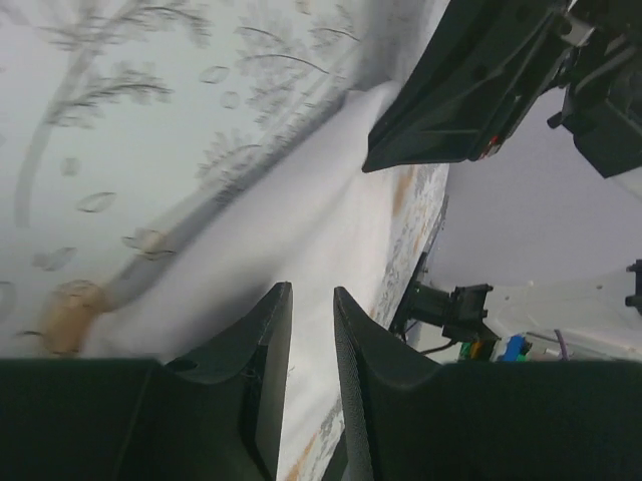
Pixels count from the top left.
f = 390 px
- Find the depth of the surface at (133, 238). A rough figure will do. Don't use digits.
- One hundred thirteen millimetres
- Please identify which of the surface at (36, 77) and the surface at (614, 239) is nearest the camera.
- The surface at (36, 77)
- Quick one: depth of the surface at (201, 120)? A rough figure will do. Don't use digits.
- One hundred twenty-five millimetres
